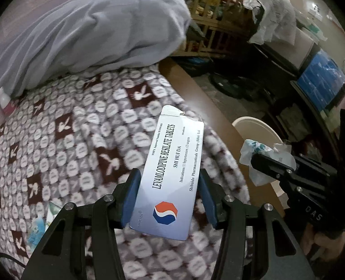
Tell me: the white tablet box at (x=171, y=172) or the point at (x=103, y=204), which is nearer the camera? the point at (x=103, y=204)
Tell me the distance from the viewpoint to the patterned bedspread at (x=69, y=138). roughly 201 mm
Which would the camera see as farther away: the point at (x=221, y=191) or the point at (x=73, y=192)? the point at (x=73, y=192)
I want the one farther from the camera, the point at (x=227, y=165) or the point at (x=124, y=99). the point at (x=124, y=99)
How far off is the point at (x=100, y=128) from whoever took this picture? roughly 219 mm
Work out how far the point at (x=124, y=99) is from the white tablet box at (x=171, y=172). roughly 187 mm
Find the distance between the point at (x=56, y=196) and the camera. roughly 149 mm
